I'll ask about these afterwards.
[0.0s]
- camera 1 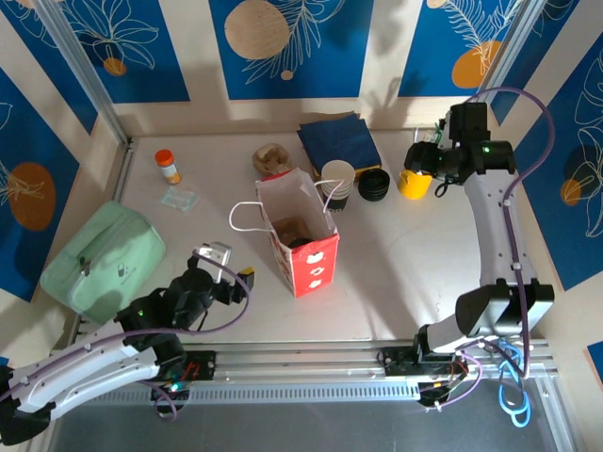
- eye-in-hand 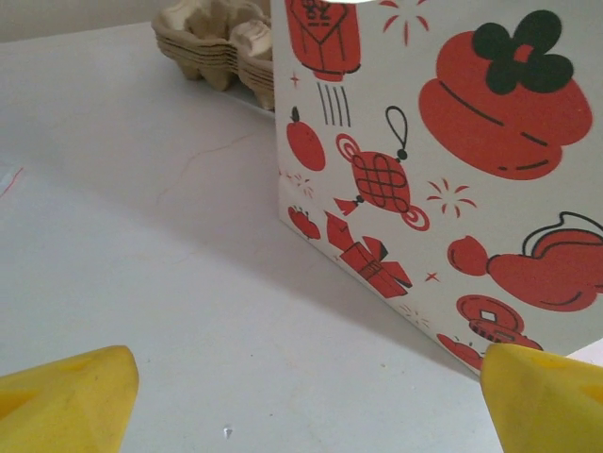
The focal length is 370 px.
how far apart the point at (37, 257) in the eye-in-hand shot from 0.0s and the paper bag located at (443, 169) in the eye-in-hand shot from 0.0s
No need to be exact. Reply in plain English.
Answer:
distance from the point at (37, 257) in the eye-in-hand shot from 0.0s to the paper bag located at (443, 169) in the eye-in-hand shot from 0.0s is roughly 12 in
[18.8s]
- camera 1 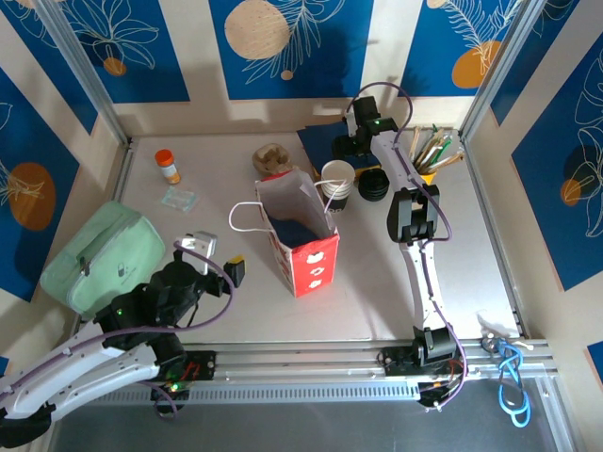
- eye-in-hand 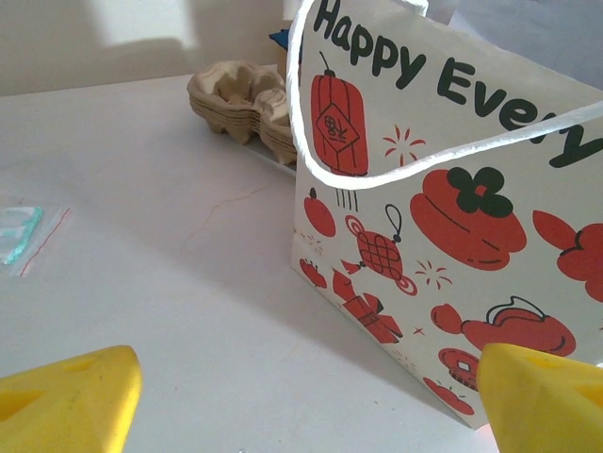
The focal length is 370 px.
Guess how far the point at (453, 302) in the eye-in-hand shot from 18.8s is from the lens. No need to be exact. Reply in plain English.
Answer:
Judging by eye, the point at (453, 302) in the eye-in-hand shot from 18.8s is 9 in from the camera.
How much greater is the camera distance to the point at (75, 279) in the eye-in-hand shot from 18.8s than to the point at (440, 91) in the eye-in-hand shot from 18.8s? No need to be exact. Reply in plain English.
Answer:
The additional distance from the camera to the point at (75, 279) in the eye-in-hand shot from 18.8s, beyond the point at (440, 91) in the eye-in-hand shot from 18.8s, is 8 in.
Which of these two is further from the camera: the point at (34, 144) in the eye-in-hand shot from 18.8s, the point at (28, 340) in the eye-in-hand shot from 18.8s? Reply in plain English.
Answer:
Of the point at (34, 144) in the eye-in-hand shot from 18.8s and the point at (28, 340) in the eye-in-hand shot from 18.8s, the camera is farther from the point at (34, 144) in the eye-in-hand shot from 18.8s.
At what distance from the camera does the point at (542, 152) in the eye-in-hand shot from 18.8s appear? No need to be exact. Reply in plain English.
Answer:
Measured from the camera, the point at (542, 152) in the eye-in-hand shot from 18.8s is 5 in away.
